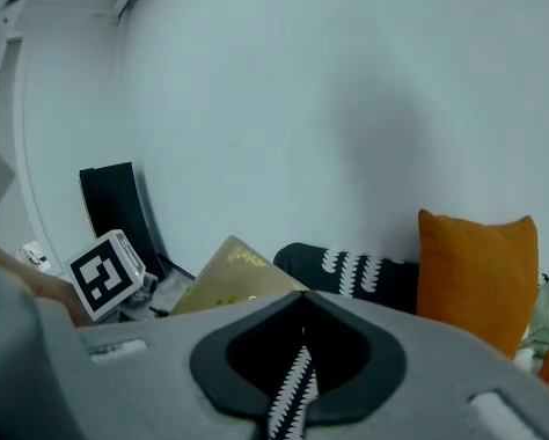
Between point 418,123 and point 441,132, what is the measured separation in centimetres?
6.3

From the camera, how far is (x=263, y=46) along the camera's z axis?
426 mm

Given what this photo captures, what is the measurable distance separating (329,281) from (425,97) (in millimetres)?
576

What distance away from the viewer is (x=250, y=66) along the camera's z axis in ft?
1.569

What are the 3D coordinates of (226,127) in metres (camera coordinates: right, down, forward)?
(-0.196, -0.352, 0.629)

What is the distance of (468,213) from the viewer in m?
0.286

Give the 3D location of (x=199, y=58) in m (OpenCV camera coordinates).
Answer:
(-0.366, -0.700, 0.585)

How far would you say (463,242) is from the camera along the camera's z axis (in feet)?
0.714

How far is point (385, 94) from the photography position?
1.023 feet

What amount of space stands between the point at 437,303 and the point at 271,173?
576mm

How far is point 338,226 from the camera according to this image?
0.516m

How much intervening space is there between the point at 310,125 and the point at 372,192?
10.26 inches

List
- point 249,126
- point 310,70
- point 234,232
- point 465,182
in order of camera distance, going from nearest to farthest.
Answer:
point 465,182
point 310,70
point 249,126
point 234,232

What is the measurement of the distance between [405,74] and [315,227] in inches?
20.10

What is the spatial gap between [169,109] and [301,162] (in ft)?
2.805

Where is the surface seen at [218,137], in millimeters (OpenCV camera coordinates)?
(-238, -333, 670)

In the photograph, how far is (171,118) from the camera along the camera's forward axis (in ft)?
2.704

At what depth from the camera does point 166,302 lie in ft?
4.217

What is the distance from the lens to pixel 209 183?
79.8 cm

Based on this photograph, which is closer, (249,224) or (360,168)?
(360,168)

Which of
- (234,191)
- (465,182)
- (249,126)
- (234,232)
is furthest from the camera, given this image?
(234,232)

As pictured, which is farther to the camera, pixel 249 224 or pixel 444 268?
pixel 249 224

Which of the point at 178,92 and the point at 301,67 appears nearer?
the point at 301,67
